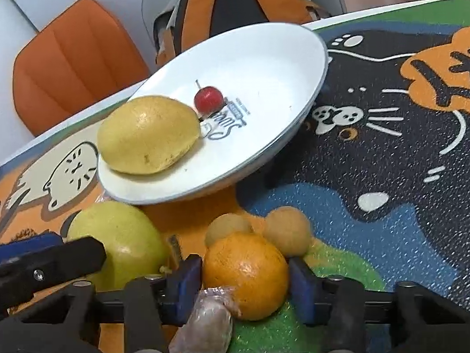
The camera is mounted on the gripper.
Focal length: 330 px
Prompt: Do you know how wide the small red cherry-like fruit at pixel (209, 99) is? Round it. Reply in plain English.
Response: The small red cherry-like fruit at pixel (209, 99) is approximately 3 centimeters in width.

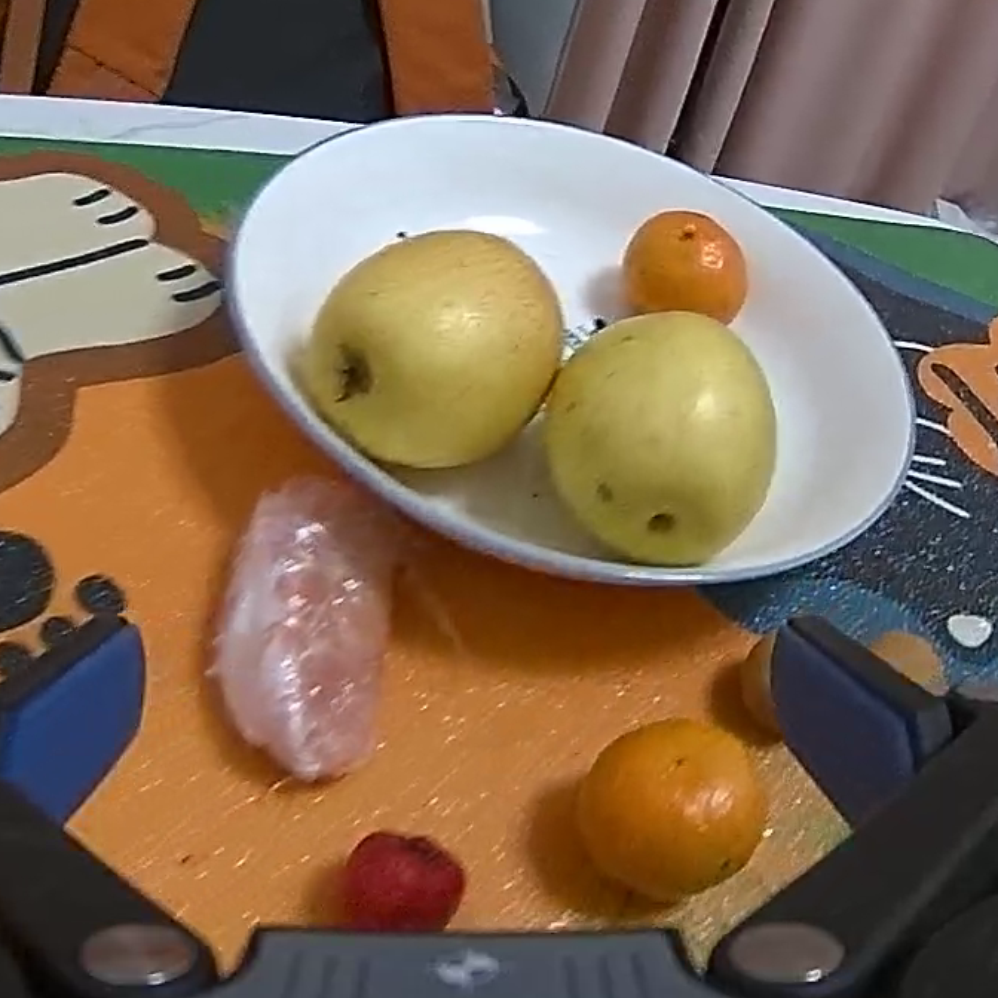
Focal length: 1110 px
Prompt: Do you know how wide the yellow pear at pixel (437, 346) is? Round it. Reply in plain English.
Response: The yellow pear at pixel (437, 346) is approximately 6 centimeters in width.

